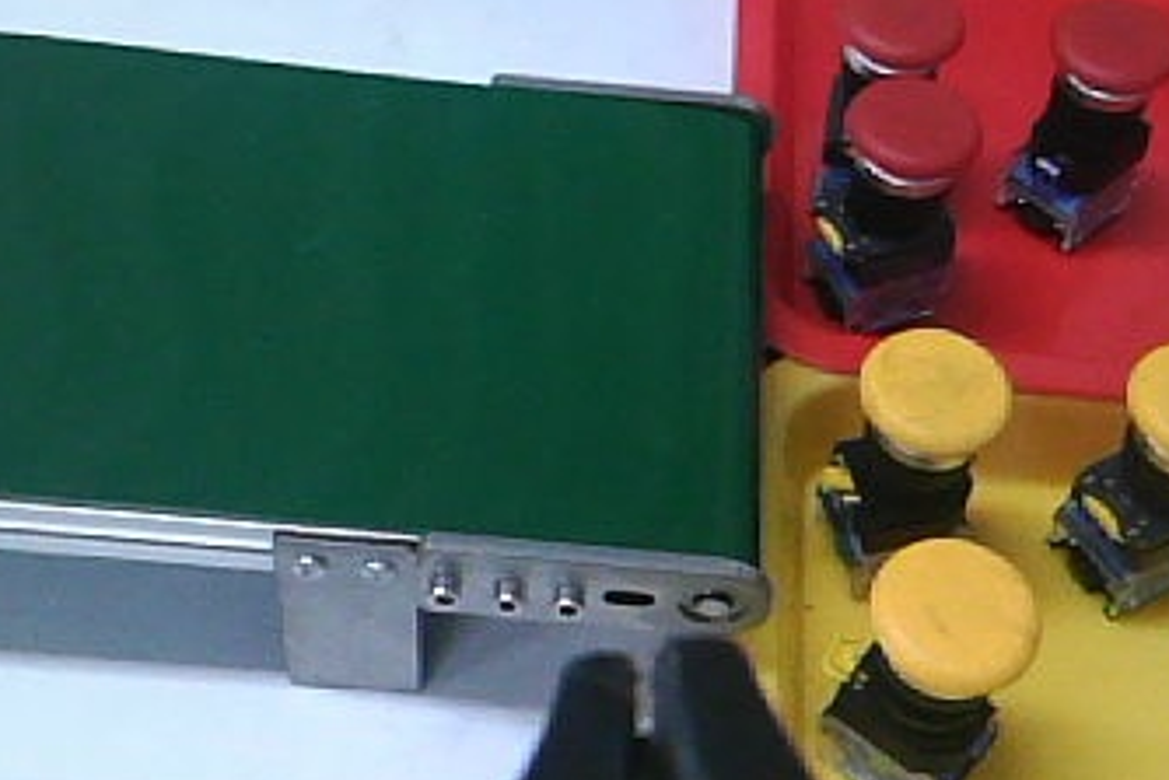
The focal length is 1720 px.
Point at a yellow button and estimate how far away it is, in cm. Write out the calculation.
Pixel: (953, 606)
Edges: (873, 619), (1037, 619)
Size in the image = 1037 - 873 = 164 px
Physical size ~ 3.6 cm
Distance = focal length * physical size / size in the image = 1720 * 3.6 / 164 = 37.8 cm
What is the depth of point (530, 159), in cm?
46.8
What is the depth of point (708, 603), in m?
0.397
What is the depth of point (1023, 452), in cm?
49.3
